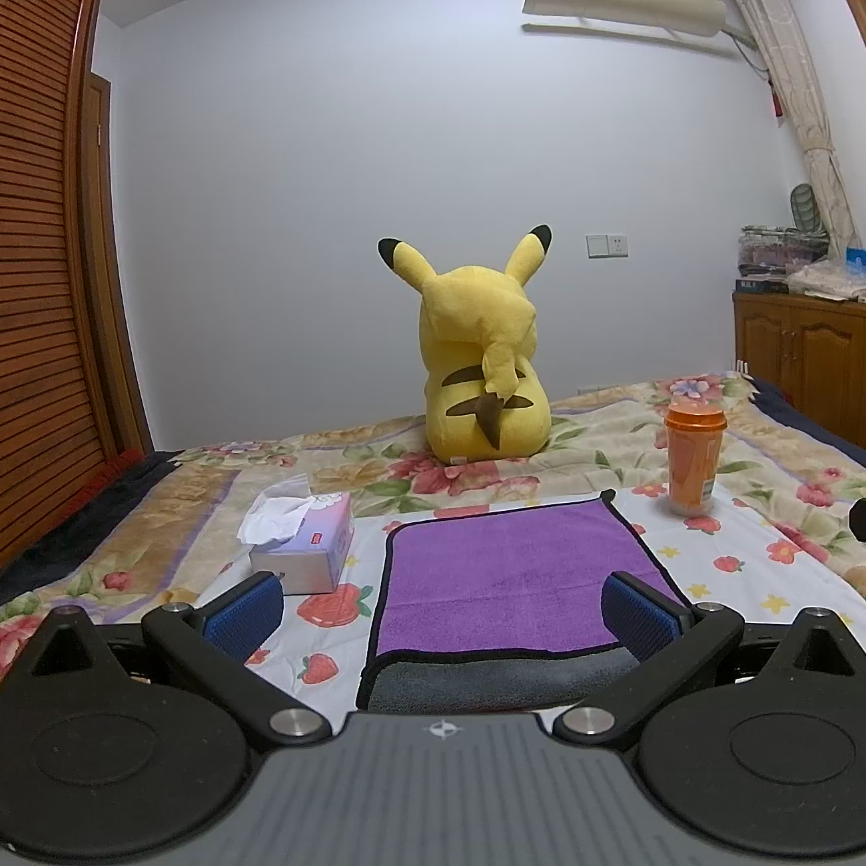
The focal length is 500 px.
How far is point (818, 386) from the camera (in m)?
1.373
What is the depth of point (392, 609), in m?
0.466
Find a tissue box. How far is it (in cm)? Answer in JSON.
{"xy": [309, 560], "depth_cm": 50.0}
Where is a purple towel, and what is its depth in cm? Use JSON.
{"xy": [498, 584], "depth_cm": 49.3}
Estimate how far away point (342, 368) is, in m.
1.842
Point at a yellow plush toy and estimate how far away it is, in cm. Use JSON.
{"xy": [487, 404], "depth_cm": 83.5}
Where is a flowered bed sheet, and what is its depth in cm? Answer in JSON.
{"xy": [609, 440], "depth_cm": 92.4}
